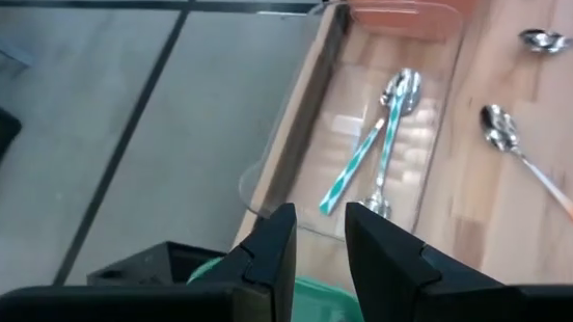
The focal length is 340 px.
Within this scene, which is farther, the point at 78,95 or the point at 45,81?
the point at 45,81

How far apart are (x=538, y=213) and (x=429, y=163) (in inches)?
4.48

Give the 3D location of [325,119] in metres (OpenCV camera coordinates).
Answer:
(0.052, -0.054, 0.446)

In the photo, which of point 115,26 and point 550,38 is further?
point 115,26

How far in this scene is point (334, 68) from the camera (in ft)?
1.539

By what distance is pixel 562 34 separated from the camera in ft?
1.255

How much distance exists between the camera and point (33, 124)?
6.680ft

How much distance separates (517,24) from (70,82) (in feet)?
7.638

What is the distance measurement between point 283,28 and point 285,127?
4.300 feet

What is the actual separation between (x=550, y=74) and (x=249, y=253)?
445 millimetres

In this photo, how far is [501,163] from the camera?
35.7cm

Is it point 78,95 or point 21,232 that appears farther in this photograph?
point 78,95

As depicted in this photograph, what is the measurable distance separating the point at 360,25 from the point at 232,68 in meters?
1.248

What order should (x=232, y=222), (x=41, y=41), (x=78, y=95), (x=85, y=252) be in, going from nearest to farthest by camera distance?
1. (x=232, y=222)
2. (x=85, y=252)
3. (x=78, y=95)
4. (x=41, y=41)

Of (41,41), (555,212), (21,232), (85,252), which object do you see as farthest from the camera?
(41,41)

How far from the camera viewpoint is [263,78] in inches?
61.22

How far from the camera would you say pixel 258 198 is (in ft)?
1.388

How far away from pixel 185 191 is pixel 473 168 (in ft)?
4.277

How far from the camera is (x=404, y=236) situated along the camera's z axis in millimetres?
80

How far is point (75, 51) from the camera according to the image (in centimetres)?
215.5

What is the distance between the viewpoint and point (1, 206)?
73.70 inches

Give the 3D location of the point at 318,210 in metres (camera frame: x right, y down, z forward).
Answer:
(0.038, 0.060, 0.407)

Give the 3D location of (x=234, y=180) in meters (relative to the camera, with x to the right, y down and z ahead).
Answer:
(-0.221, 0.081, 1.428)
